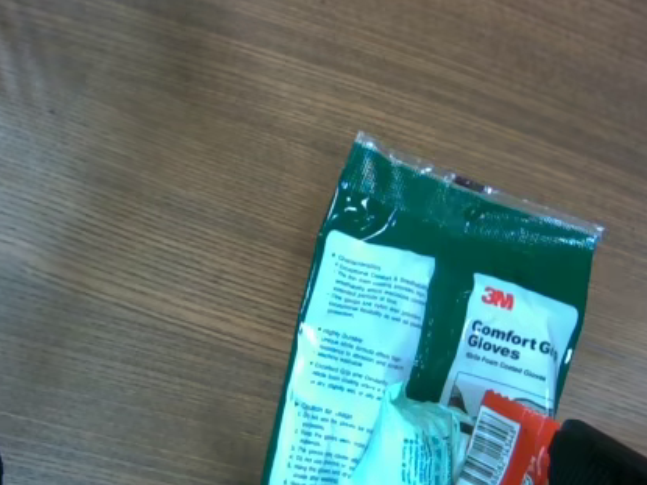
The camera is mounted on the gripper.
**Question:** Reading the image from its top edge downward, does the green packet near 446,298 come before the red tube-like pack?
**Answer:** Yes.

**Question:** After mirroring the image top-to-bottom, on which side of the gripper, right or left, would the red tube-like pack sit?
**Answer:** Right.

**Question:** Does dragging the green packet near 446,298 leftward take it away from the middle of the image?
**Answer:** No.

